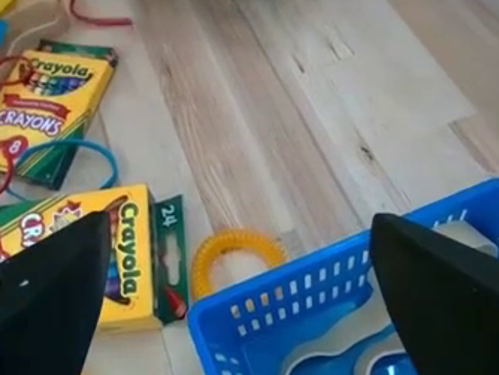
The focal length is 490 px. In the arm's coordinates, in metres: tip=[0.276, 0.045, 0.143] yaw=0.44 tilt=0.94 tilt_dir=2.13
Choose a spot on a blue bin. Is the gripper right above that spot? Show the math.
Blue bin: pixel (274, 311)
Spot straight below the gripper: (267, 356)
Gap right in the picture ~ 0.005 m
Gap up in the picture ~ 0.016 m
Picture right, in the arm's axes = (cos(yaw), sin(yaw)) = (cos(0.44), sin(0.44)) = (0.905, 0.426)
Picture up, in the arm's axes = (-sin(yaw), cos(yaw)) = (-0.426, 0.905)
Move = gap right * picture right + gap up * picture up = 0.005 * (0.905, 0.426) + 0.016 * (-0.426, 0.905) = (-0.002, 0.017) m
New position = tip + move = (0.276, 0.045) + (-0.002, 0.017) = (0.274, 0.062) m
Distance to move = sqrt((-0.002)**2 + 0.017**2) = 0.017 m
Lined up (within 0.02 m)? 0.017 < 0.02, so yes
